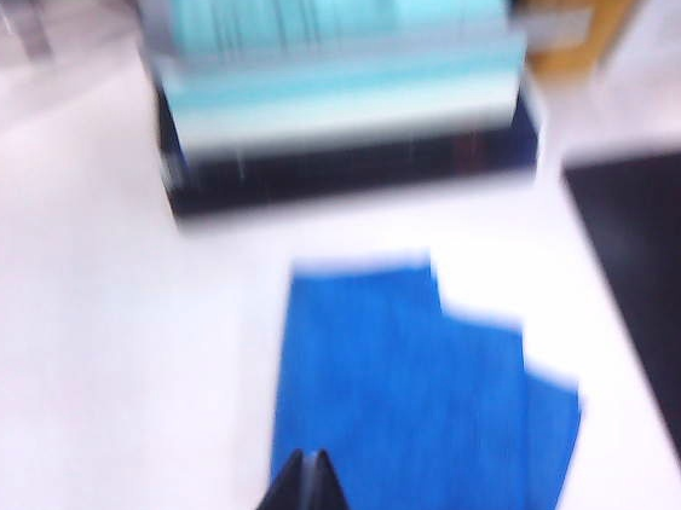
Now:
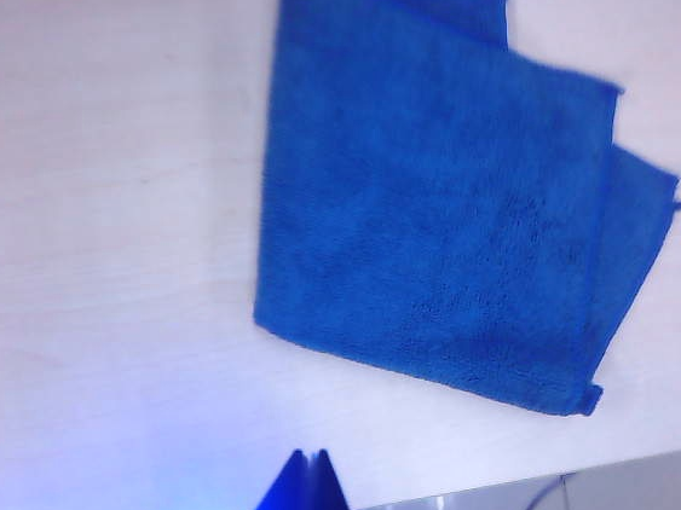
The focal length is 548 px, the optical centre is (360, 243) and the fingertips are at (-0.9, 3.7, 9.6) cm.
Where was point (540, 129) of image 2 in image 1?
[470, 363]
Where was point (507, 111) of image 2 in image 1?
[445, 352]
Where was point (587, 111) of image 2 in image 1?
[501, 351]
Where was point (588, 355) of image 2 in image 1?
out of view
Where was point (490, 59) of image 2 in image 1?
[430, 320]
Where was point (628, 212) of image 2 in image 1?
[545, 418]
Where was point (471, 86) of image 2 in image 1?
[420, 337]
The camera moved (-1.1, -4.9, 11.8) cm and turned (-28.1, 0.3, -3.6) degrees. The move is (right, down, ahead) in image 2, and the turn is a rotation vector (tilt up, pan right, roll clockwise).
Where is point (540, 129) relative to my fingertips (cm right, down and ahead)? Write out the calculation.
In image 1: (470, 363)
Lens distortion: small
With the camera's turn undone = (470, 363) rotated by (28.1, -0.3, 3.6) degrees = (469, 96)
Shift in x = 469 - 540 = -71 px
Pixels from centre = 469 - 360 = 109 px
Depth = (focal length × move right - pixels from centre × move ahead) / shift = (548 × (-1.1) - 109 × 11.8) / (-71) = (-602.8 - 1286.2) / (-71) = -1889 / (-71) = 26.6 cm
Right of the camera = (x - centre x) × depth / focal length = (540 - 360) × 26.6 / 548 = 8.7 cm
Down from the camera = (y - centre y) × depth / focal length = (129 - 243) × 26.6 / 548 = -5.5 cm
From the fingertips = (right, down, depth) - fingertips = (8.7, -5.5, 26.6) - (-0.9, 3.7, 9.6) = (9.6, -9.2, 17.0) cm
Between the fingers? no
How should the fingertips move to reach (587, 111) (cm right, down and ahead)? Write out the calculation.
In image 1: (501, 351)
Lens distortion: small
With the camera's turn undone = (501, 351) rotated by (28.1, -0.3, 3.6) degrees = (502, 85)
Shift in x = 502 - 587 = -85 px
Pixels from centre = 502 - 360 = 142 px
Depth = (focal length × move right - pixels from centre × move ahead) / shift = (548 × (-1.1) - 142 × 11.8) / (-85) = (-602.8 - 1675.6) / (-85) = -2278.4 / (-85) = 26.8 cm
Right of the camera = (x - centre x) × depth / focal length = (587 - 360) × 26.8 / 548 = 11.1 cm
Down from the camera = (y - centre y) × depth / focal length = (111 - 243) × 26.8 / 548 = -6.5 cm
From the fingertips = (right, down, depth) - fingertips = (11.1, -6.5, 26.8) - (-0.9, 3.7, 9.6) = (12.0, -10.2, 17.2) cm
Between the fingers? no
